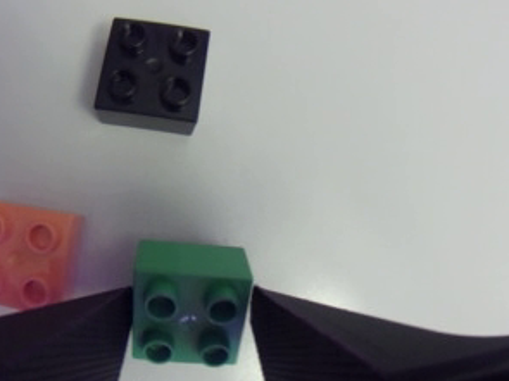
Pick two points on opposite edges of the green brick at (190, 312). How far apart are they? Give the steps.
Real size: about 3.2 cm
Edge pixels: (186, 360), (196, 245)
Size in pixels = sqrt((196 - 186)^2 + (360 - 245)^2) = 115 px
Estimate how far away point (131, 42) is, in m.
0.11
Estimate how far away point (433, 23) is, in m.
0.15
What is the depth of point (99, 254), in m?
0.13
